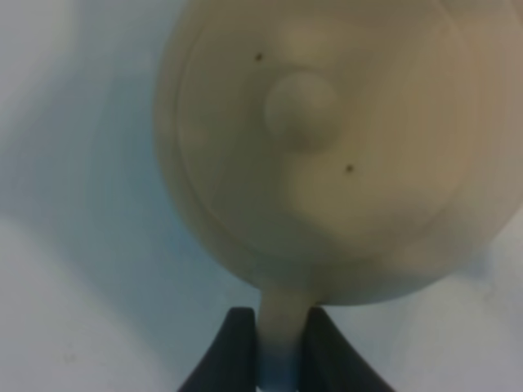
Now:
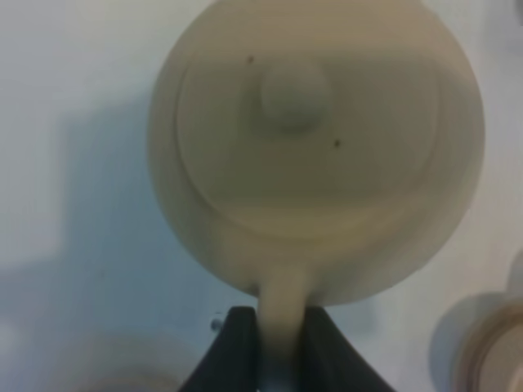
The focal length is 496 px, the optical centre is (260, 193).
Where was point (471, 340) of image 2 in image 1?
out of view
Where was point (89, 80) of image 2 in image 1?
out of view
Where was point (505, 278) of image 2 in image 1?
out of view
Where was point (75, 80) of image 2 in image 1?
out of view
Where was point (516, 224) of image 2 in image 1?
out of view
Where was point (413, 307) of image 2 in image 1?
out of view
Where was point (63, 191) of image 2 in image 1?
out of view
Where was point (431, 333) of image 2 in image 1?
out of view
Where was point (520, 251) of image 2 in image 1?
out of view
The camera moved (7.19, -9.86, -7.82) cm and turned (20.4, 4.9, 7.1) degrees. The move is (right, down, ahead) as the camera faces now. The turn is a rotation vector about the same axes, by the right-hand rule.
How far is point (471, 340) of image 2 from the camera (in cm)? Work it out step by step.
Same point in image 1: out of view, so can't triangulate
Estimated depth: about 21.2 cm
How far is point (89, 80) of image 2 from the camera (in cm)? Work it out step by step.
Same point in image 1: out of view, so can't triangulate
Estimated depth: about 25.2 cm
